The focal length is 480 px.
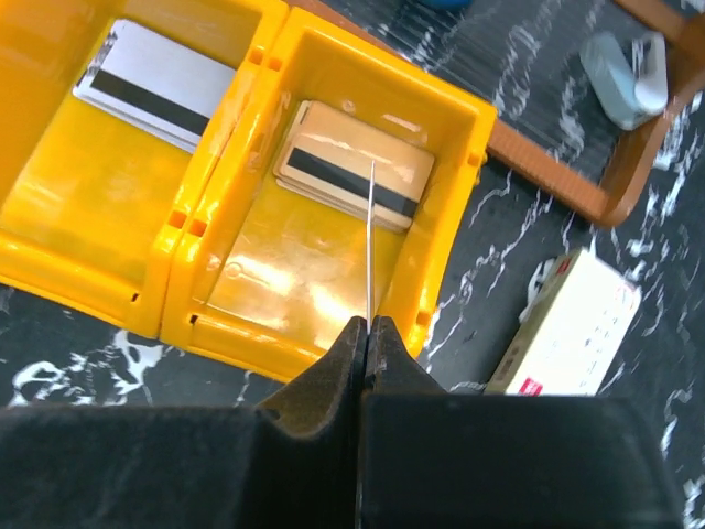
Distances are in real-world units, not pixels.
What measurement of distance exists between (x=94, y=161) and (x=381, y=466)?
0.308 meters

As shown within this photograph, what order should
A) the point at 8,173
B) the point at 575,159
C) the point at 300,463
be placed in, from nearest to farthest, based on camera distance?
the point at 300,463, the point at 8,173, the point at 575,159

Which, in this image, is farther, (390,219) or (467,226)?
(467,226)

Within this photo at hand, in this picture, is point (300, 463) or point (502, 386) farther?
point (502, 386)

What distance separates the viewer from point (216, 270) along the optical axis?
0.277 m

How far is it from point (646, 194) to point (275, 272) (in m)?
0.288

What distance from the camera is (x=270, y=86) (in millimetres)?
234

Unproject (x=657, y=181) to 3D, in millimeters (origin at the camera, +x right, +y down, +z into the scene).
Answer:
(241, -66, 356)

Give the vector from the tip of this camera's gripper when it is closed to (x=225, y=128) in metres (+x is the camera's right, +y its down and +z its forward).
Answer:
(-0.065, -0.083, 0.081)

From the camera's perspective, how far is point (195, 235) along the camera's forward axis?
0.226 meters

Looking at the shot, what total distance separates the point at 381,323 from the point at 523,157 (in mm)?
224

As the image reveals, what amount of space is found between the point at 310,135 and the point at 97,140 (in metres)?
0.123

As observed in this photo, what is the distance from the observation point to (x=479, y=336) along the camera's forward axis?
316 mm

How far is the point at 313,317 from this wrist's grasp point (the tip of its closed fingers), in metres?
0.152

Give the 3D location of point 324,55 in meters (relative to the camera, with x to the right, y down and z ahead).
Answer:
(-0.014, -0.110, 0.255)

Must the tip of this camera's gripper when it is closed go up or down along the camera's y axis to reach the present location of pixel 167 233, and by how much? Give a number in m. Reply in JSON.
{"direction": "up", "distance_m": 0.033}

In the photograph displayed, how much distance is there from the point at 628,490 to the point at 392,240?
28.6 centimetres

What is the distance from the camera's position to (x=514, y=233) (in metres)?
0.331

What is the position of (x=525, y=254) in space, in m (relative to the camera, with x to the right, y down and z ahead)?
(0.124, -0.007, 0.330)

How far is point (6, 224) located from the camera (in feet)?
0.916

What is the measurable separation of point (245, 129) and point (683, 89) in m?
0.291

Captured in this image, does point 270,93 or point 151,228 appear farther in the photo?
point 151,228

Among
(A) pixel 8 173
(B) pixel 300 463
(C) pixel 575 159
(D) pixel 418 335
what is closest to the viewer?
(B) pixel 300 463

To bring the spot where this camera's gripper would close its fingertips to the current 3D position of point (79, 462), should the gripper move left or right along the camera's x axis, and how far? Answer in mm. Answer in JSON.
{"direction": "left", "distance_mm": 23}

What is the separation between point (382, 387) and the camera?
0.086 meters

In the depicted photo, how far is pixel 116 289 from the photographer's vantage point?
24.3 centimetres

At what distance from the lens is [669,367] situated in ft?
1.105
